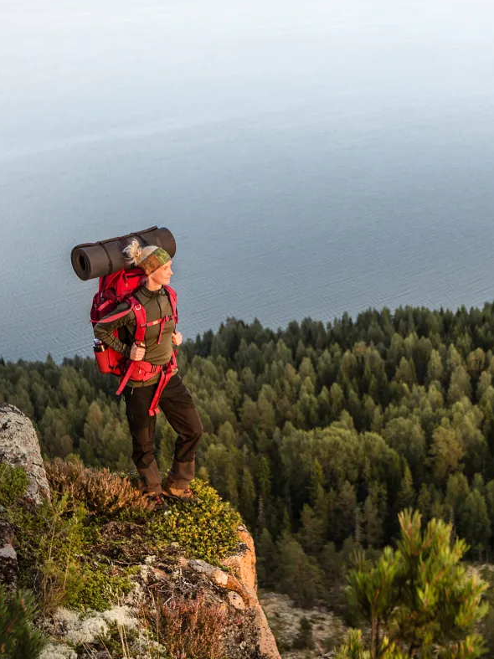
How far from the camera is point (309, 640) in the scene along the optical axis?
99.4ft

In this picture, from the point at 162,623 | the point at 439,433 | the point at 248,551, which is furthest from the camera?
the point at 439,433

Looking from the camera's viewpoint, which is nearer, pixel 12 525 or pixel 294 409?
pixel 12 525

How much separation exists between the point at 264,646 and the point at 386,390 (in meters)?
56.9

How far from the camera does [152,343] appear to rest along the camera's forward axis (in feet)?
36.5

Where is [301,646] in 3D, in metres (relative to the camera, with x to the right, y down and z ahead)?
(1.89, 11.09, 30.59)

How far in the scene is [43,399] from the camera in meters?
67.6

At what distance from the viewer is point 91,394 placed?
225 ft

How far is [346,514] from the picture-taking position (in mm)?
48324

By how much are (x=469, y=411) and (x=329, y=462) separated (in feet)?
37.9

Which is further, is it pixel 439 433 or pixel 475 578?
pixel 439 433

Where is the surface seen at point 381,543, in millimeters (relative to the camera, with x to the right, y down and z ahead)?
(7198, 11483, 46914)

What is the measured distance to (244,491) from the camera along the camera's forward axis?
50.3 metres

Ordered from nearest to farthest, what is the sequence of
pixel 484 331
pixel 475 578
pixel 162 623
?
pixel 475 578 → pixel 162 623 → pixel 484 331

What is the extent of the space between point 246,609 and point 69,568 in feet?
7.85

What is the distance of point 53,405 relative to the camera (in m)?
65.8

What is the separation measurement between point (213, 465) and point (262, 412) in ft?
38.6

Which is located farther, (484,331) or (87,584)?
(484,331)

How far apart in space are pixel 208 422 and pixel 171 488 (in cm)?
4506

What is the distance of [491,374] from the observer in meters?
65.5

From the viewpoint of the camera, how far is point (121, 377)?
449 inches

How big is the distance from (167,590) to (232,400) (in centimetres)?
5537

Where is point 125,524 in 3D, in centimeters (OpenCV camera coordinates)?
(-159, 255, 1144)
